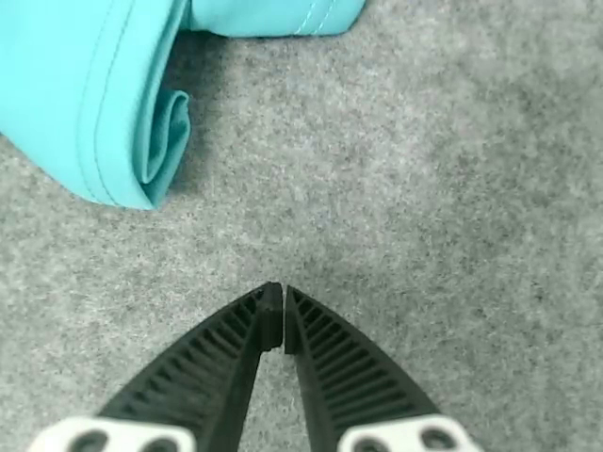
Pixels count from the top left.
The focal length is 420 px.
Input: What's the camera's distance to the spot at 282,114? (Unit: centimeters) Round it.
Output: 14 centimeters
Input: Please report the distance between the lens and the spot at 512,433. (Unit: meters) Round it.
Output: 0.13 meters
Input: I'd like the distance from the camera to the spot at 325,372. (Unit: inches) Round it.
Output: 4 inches
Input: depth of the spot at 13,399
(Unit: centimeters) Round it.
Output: 13 centimeters
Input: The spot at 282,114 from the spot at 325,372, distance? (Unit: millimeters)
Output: 86 millimeters
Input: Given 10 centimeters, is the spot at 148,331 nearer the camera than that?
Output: no
